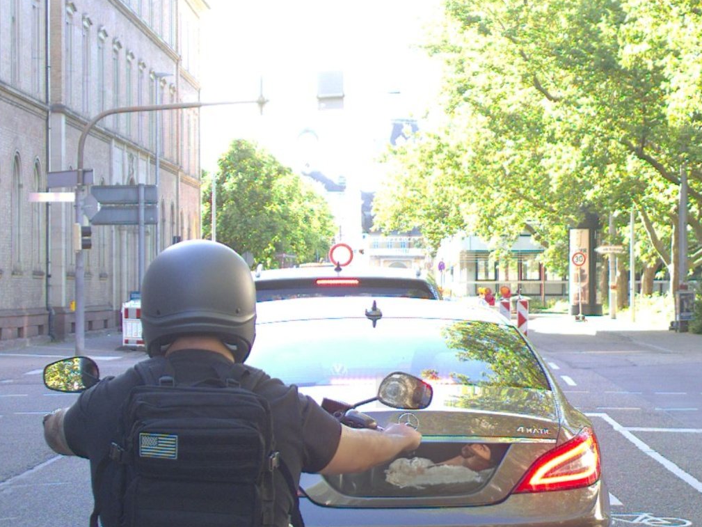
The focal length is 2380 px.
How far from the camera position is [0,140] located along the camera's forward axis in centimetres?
5148

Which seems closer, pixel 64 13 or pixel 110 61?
pixel 64 13

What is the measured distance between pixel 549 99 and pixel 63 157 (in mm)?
22181

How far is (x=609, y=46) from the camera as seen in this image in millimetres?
69540

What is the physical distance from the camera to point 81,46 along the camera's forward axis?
61103 mm

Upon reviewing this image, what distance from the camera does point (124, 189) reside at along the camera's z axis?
6506 cm

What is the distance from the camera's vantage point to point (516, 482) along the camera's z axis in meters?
9.18

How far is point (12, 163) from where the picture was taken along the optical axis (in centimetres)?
4904

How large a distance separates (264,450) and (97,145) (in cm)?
5956

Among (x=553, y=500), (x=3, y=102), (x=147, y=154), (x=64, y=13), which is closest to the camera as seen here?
(x=553, y=500)

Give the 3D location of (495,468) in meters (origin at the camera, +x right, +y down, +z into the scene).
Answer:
(0.55, 0.77, 9.05)

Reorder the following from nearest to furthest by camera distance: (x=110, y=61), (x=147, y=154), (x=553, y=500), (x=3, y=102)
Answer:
(x=553, y=500) → (x=3, y=102) → (x=110, y=61) → (x=147, y=154)

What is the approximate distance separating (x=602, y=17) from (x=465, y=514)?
61.9 meters

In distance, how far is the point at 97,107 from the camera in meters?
64.0

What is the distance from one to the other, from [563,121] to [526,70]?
2.09 meters

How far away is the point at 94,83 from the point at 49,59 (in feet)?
19.1

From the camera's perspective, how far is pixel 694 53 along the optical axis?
60.7 meters

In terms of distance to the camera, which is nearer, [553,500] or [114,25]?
[553,500]

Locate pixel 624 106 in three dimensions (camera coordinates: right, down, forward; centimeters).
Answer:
(805, -458, 7005)

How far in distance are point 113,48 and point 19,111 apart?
14.0m

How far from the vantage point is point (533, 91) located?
252ft

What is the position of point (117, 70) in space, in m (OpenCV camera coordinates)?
(-6.62, -5.42, 67.91)
